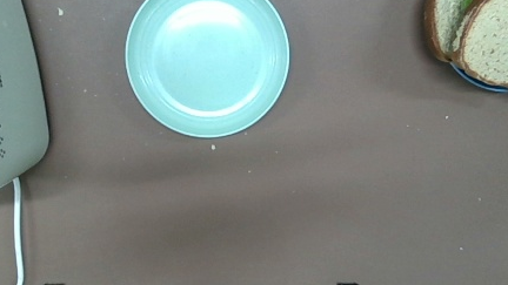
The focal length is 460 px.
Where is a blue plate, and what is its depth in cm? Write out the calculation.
Position in the image: (208, 56)
Edge pixels: (126, 55), (288, 55)
Apparent size = 288 - 126 = 162 px
Real size ≈ 19.8 cm
Distance from the camera = focal length · real size / apparent size = 460 · 19.8 / 162 = 56.2 cm
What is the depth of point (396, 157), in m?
0.612
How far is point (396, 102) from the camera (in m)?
0.600
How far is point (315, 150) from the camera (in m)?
0.605
